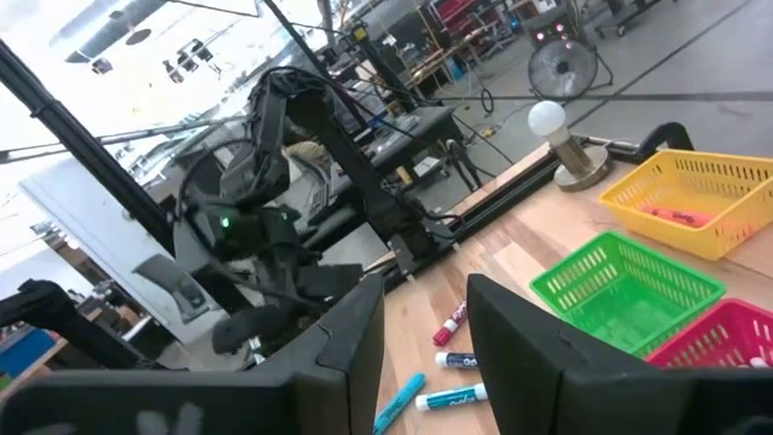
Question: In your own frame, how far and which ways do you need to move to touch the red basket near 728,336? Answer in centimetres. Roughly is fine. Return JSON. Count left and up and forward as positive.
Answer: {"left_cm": -26, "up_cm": -14, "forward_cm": 16}

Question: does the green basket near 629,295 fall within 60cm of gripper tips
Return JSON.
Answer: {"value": true}

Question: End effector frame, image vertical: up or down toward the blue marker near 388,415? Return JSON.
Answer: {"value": "down"}

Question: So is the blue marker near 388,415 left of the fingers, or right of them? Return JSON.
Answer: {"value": "left"}

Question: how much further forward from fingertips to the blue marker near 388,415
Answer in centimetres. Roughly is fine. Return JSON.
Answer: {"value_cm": 28}

